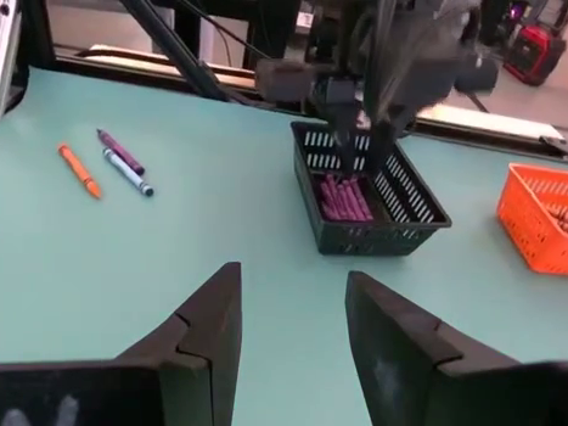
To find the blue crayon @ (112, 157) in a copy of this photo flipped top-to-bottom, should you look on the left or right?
left

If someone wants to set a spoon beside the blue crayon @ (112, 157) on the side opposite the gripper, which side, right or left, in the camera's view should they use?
left

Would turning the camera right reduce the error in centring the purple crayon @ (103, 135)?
no

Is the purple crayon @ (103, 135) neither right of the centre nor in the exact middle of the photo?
yes

